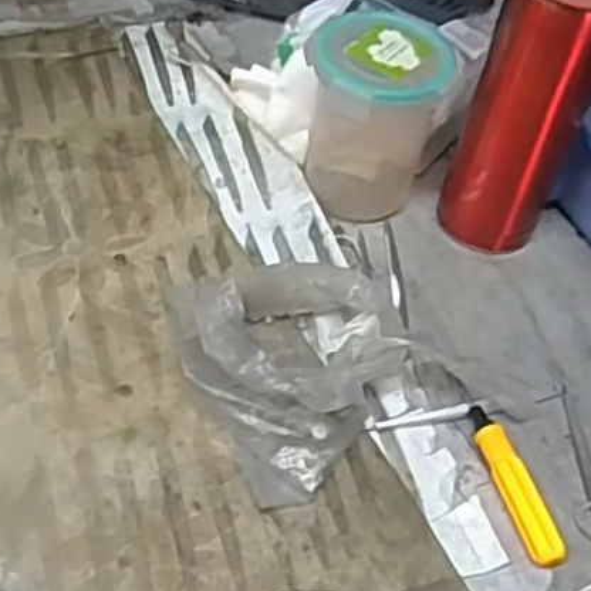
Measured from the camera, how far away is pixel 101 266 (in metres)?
0.528

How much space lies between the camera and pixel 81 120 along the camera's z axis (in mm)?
611

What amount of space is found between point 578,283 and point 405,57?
169 mm

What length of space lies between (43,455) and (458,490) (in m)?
0.196

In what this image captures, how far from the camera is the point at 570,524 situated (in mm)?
460

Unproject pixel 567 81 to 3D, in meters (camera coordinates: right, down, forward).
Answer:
(0.139, -0.111, 0.503)

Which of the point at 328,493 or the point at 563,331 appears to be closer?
the point at 328,493

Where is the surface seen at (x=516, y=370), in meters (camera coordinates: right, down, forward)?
(0.117, 0.039, 0.523)

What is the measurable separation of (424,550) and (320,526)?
0.047 metres

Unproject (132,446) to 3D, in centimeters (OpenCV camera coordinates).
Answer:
(-7.8, 7.2, 45.3)

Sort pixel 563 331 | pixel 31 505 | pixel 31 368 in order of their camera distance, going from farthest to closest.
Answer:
1. pixel 563 331
2. pixel 31 368
3. pixel 31 505

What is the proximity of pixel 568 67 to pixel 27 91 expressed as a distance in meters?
0.337

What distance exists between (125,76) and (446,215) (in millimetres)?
241

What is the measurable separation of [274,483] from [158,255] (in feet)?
0.523

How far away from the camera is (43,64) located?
25.18 inches

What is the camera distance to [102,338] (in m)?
0.494

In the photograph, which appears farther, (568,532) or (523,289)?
(523,289)

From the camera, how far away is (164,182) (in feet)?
1.910

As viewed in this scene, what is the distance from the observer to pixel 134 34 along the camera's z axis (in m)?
0.681

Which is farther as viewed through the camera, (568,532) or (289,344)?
(289,344)

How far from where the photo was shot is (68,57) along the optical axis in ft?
2.134

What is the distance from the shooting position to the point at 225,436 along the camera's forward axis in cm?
46.5

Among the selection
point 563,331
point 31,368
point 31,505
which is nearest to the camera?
point 31,505
